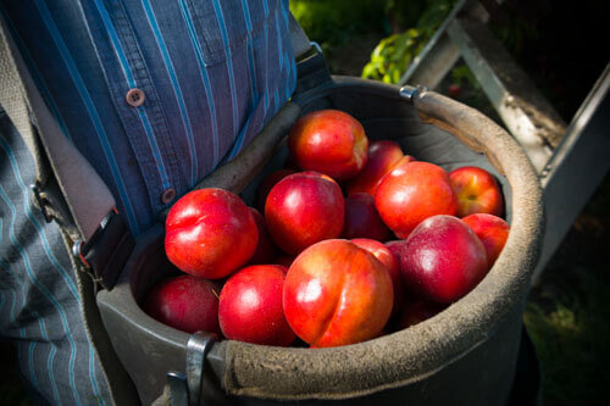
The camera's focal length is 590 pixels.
Is the width of the strap buckle at (105, 250) above 9 cm? (Y/N)
Answer: N
Which is more close to camera, the strap buckle at (105, 250) or the metal clip at (197, 363)?
Answer: The metal clip, it seems.
